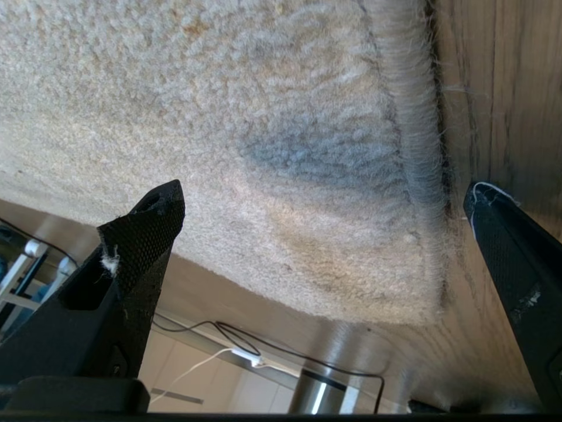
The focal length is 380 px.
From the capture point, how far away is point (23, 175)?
36.2 centimetres

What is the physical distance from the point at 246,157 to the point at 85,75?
0.07 m

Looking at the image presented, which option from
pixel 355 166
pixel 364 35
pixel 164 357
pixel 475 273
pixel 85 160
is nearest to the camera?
pixel 364 35

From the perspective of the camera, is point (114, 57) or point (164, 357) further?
point (164, 357)

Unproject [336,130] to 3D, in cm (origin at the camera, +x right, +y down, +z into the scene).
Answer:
(1.7, -2.4, 11.6)

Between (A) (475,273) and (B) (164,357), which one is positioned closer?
(A) (475,273)

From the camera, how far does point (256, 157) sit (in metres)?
0.15

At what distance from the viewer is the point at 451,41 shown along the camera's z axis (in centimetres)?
8.5

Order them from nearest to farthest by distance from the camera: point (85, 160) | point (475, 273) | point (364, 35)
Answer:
point (364, 35)
point (475, 273)
point (85, 160)

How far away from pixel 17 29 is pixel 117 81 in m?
0.04

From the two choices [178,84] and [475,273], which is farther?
[475,273]

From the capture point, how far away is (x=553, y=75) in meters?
0.08

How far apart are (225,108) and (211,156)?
3.7 centimetres

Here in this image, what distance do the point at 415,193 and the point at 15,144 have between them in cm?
28.3

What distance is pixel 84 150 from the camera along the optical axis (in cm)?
22.6

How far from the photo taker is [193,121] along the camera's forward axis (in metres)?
0.14

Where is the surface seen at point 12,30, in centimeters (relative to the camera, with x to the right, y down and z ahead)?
(-10.1, -6.8, 14.7)

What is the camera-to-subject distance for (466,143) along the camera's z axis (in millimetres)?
110

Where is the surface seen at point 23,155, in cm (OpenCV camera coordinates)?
(-19.7, -4.3, 29.6)

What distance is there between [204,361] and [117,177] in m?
2.75

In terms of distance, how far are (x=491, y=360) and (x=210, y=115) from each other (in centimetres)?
31.1

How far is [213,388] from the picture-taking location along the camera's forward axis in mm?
2875

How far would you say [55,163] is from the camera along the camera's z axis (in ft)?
0.92
